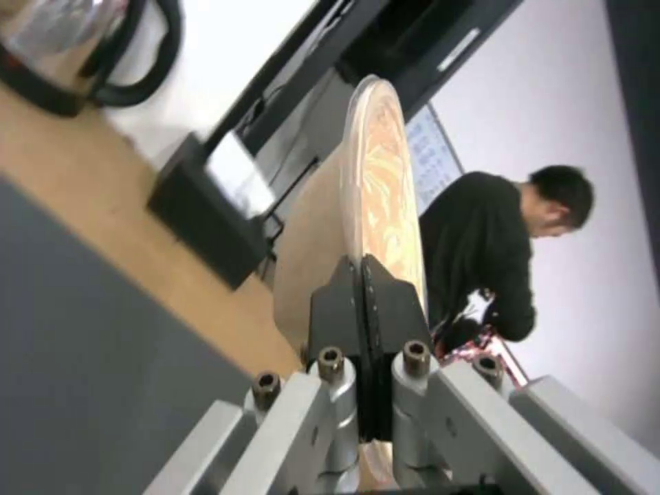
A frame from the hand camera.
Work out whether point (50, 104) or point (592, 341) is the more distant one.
point (592, 341)

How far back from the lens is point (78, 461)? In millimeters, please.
291

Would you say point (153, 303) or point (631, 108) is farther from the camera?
point (631, 108)

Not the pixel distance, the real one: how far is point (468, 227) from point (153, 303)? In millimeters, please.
1053

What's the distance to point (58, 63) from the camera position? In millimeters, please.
443

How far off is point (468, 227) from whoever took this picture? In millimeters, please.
1204

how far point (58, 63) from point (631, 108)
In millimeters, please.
3785

